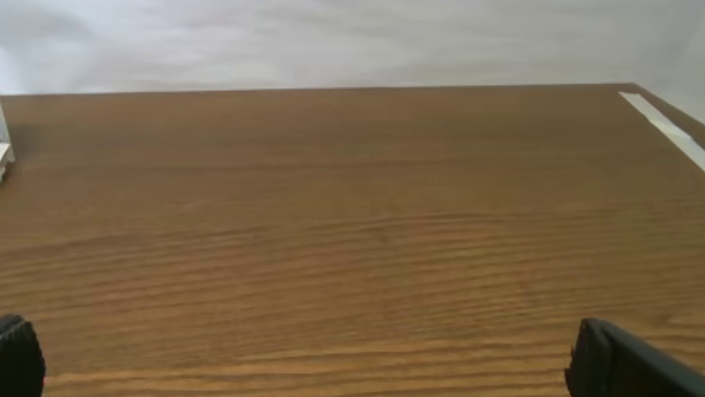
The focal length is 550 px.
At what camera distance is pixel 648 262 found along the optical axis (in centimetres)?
42.8

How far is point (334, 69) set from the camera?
63.8 centimetres

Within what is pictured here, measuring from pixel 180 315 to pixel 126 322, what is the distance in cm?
3.2

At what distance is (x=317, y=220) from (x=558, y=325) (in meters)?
0.183

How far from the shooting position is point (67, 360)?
294 mm

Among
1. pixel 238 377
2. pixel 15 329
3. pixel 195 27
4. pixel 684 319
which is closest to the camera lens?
pixel 15 329

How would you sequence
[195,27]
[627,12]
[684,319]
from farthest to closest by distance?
1. [627,12]
2. [195,27]
3. [684,319]

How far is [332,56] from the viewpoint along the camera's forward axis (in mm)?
627

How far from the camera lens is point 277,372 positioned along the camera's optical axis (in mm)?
305

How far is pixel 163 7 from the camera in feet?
1.806

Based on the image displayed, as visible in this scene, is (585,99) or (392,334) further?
(585,99)

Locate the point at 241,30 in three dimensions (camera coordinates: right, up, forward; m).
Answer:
(-0.121, 0.183, 0.585)

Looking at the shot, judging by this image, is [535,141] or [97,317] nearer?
[97,317]

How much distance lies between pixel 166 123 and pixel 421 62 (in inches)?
12.09

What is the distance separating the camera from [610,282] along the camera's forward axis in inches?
15.92

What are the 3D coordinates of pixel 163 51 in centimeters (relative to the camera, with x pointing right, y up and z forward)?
(-20.6, 16.0, 57.4)

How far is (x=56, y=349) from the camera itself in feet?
0.983

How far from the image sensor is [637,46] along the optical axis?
2.357 ft

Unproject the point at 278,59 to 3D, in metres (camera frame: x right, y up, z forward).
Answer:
(-0.084, 0.158, 0.614)

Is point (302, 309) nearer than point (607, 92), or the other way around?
point (302, 309)

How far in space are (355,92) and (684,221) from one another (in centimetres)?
34.7

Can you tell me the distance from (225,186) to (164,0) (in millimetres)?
233

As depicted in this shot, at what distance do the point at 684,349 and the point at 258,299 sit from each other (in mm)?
265
